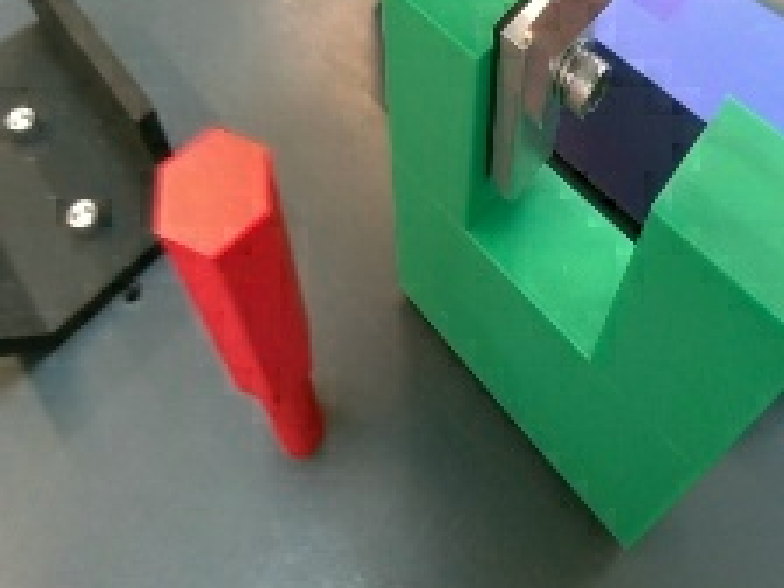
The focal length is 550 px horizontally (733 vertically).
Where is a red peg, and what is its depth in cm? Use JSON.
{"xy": [218, 218], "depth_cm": 9.8}
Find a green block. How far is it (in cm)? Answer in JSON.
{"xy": [631, 369], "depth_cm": 12.6}
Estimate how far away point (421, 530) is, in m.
0.17
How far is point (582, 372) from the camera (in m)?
0.14
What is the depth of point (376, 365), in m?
0.19
